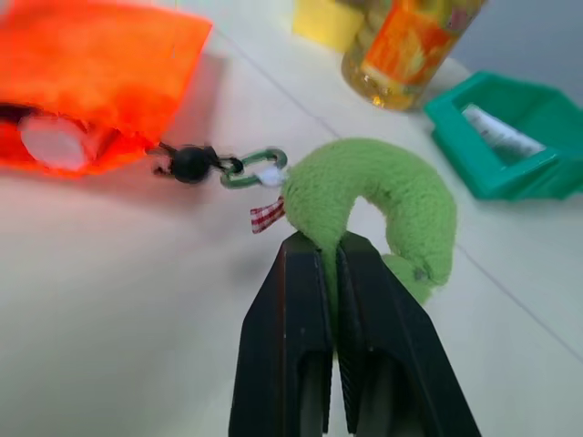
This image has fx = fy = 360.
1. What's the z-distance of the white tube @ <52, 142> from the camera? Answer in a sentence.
Measured from the camera, the white tube @ <52, 142> is 177 mm away.
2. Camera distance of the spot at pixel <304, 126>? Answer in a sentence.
The depth at the spot at pixel <304, 126> is 321 mm.
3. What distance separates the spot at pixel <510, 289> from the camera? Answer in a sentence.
The depth at the spot at pixel <510, 289> is 283 mm.
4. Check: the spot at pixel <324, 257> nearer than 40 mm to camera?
no
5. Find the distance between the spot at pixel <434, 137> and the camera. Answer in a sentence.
The image puts the spot at pixel <434, 137> at a depth of 385 mm.
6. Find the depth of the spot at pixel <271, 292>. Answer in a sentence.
From the viewpoint of this photo, the spot at pixel <271, 292> is 72 mm away.
